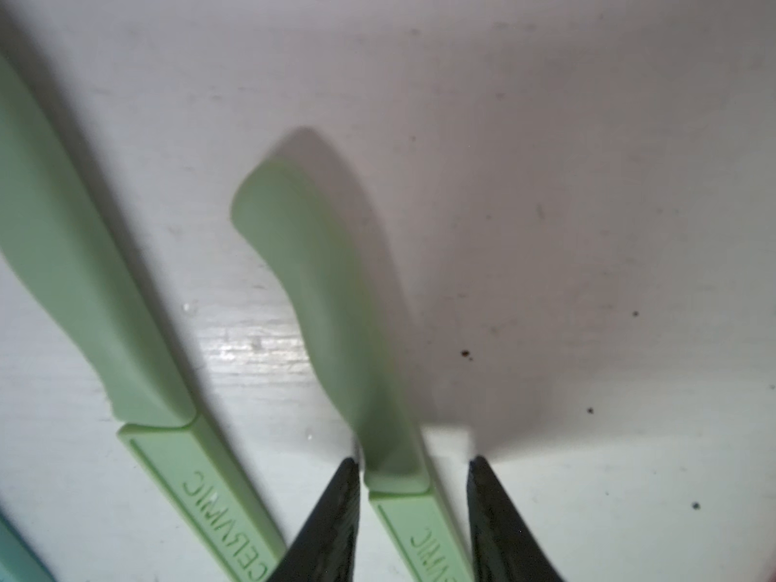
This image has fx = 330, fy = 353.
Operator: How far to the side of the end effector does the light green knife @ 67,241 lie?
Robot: 67 mm left, more or less.
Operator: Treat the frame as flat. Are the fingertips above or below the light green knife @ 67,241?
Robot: In the frame, the fingertips are below the light green knife @ 67,241.
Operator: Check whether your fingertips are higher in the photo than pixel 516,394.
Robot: No.
